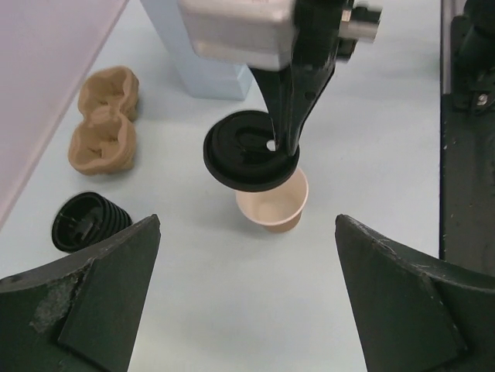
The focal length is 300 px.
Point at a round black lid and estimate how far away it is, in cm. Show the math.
Position in the image: (240, 159)
Edges: (219, 121), (278, 185)
Size in the image = √((278 - 219)² + (185 - 121)²) = 87 px
True size ≈ 8.1 cm
Distance = focal length × true size / size in the image = 300 × 8.1 / 87 = 27.9 cm
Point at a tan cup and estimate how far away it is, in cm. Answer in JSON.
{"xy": [275, 208], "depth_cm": 44.5}
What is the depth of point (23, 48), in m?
0.560
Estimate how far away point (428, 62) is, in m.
0.503
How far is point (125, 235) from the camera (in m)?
0.115
